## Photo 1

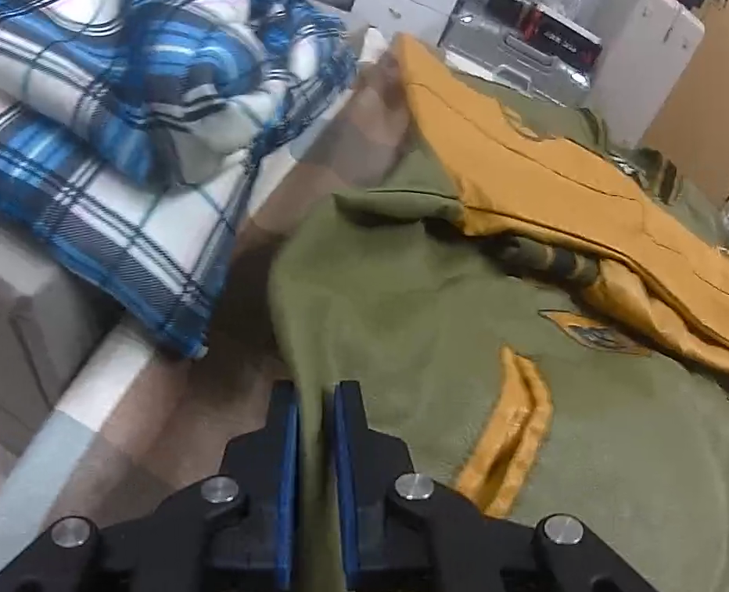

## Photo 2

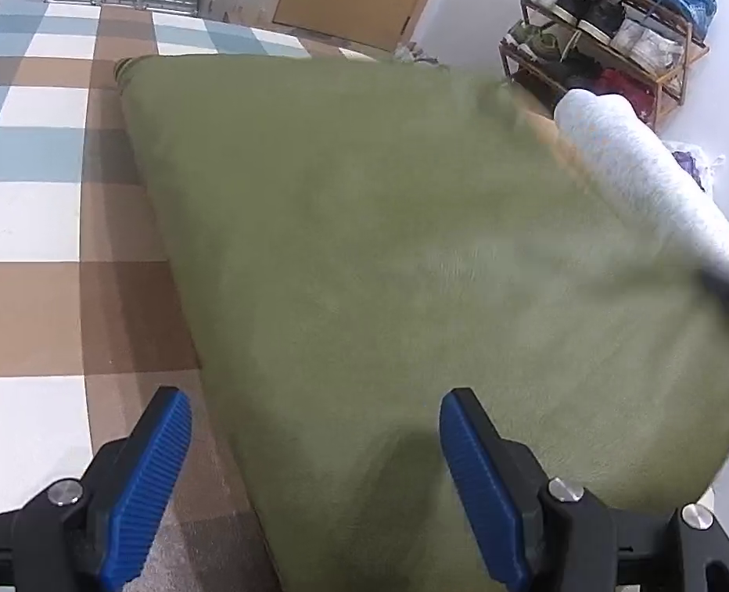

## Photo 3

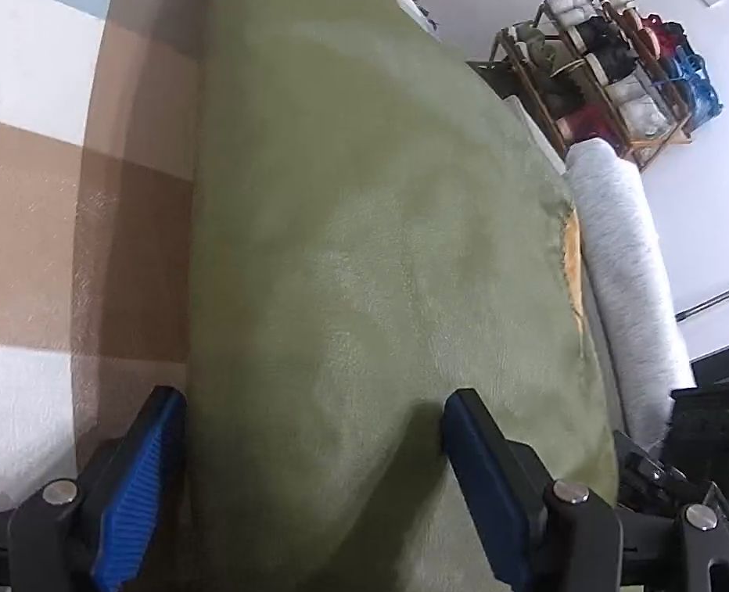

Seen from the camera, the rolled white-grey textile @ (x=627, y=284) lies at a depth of 395 millimetres.
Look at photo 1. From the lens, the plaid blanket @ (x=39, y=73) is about 117 millimetres away.
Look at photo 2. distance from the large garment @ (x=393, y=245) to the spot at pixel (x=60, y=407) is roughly 145 millimetres
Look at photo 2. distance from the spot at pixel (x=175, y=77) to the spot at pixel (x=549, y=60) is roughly 1552 millimetres
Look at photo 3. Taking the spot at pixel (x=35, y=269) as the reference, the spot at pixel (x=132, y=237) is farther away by 27 millimetres.
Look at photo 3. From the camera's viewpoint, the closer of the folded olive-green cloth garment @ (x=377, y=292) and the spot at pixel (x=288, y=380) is the spot at pixel (x=288, y=380).
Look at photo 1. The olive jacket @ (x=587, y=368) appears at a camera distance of 204 millimetres.
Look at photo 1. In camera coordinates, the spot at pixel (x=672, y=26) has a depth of 1186 millimetres.
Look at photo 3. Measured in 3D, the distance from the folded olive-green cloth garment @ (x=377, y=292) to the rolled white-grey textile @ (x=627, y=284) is 354 millimetres.
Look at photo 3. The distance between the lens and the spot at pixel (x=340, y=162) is 144 millimetres.
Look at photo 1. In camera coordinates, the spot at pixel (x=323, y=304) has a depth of 164 millimetres.
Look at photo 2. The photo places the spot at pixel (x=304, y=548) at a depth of 116 millimetres.
